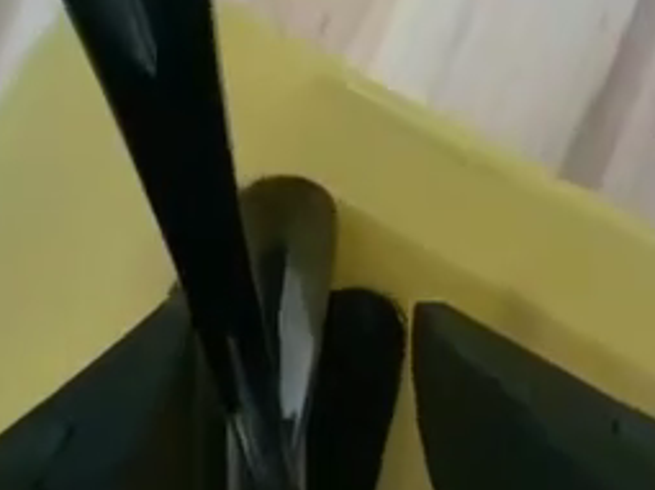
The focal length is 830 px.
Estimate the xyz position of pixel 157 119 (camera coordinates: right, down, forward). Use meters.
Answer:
(-0.013, -0.010, 0.063)

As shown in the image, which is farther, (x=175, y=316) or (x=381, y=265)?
(x=381, y=265)

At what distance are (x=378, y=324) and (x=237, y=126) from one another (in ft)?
0.15

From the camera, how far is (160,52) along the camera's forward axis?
0.06 metres

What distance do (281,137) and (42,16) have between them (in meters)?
0.06

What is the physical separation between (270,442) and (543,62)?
0.09m

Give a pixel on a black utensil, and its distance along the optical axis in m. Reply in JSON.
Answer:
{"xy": [150, 29], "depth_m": 0.058}

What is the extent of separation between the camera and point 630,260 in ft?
0.47

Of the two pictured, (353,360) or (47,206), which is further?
(47,206)

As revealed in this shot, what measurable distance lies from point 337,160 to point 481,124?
0.03 m

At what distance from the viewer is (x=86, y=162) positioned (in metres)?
0.16

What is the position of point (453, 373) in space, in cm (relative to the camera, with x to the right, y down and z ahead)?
(1.3, 1.4, 9.3)

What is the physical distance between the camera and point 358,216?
0.492 ft

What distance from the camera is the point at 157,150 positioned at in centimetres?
6.5

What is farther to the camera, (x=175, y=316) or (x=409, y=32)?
(x=409, y=32)

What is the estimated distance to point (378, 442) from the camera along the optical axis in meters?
0.14

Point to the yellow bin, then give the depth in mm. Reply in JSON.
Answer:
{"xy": [558, 245], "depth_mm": 144}

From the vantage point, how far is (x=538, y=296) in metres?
0.14

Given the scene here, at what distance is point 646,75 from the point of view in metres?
0.14
